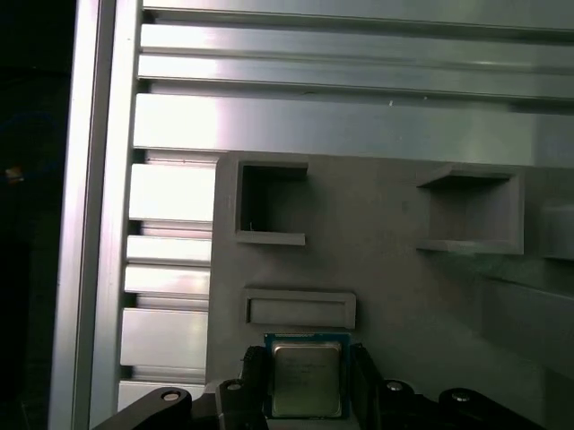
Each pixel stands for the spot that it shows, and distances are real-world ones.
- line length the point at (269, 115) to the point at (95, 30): 0.110 metres.
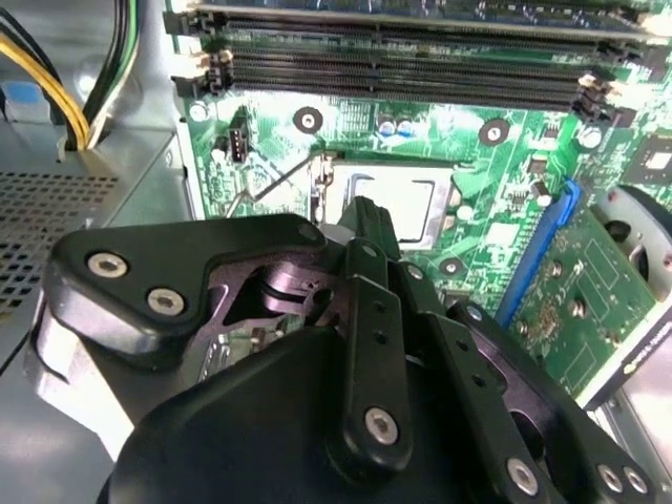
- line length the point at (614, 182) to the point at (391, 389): 0.167 metres.
